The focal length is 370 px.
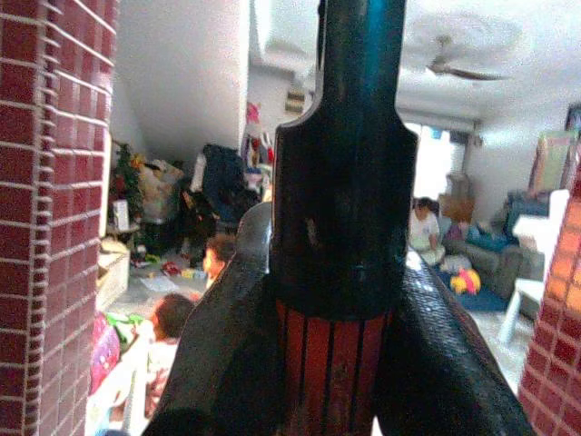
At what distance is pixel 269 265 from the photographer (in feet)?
0.218

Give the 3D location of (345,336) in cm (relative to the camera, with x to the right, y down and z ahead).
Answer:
(0.8, 1.9, 6.1)

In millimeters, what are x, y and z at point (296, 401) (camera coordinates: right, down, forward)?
(0, 32, 66)

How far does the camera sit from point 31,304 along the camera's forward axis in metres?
0.487

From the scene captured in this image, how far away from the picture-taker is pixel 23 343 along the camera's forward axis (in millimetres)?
497

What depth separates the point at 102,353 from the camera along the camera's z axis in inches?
35.08

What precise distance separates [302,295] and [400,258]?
17 millimetres

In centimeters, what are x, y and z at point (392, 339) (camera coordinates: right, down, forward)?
(1.6, 2.0, 6.2)

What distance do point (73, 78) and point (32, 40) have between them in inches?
2.95

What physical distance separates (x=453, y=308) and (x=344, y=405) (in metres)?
0.025

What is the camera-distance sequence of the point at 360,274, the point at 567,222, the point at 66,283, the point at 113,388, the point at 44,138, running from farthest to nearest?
the point at 113,388
the point at 567,222
the point at 66,283
the point at 44,138
the point at 360,274

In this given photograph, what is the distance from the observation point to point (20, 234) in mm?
461

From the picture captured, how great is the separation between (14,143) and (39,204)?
0.254 ft

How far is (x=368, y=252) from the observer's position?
2.26 inches

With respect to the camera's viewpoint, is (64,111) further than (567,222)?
No

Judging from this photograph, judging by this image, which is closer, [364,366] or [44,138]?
[364,366]

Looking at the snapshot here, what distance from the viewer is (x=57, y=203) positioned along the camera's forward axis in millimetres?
503

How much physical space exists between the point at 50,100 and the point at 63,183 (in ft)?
0.375

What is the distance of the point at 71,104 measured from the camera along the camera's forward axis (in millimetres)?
498

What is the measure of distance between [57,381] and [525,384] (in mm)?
864

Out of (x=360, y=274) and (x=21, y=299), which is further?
(x=21, y=299)

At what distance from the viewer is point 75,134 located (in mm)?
520

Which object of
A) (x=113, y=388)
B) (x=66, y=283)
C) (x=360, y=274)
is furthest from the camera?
(x=113, y=388)
